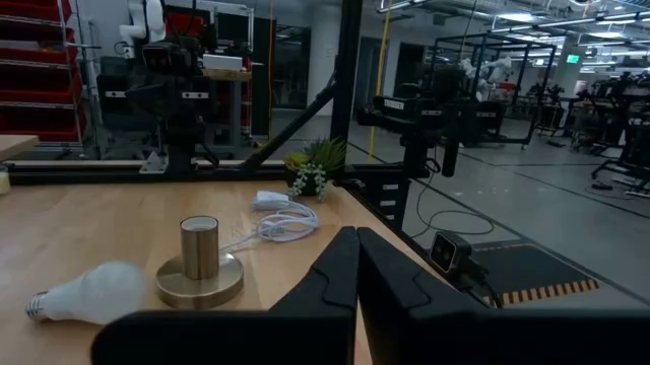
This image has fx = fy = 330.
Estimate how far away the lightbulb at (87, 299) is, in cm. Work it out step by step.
Actual span ≈ 4.7 cm
Endpoints: (78, 277), (97, 323)
Span in pixels = √((97 − 78)² + (323 − 277)²) = 50 px
Distance from the camera = focal length × actual span ÷ span in pixels = 330 × 4.7 ÷ 50 = 31.0 cm
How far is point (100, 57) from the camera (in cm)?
301.4
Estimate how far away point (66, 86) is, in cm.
268.6
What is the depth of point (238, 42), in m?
3.606
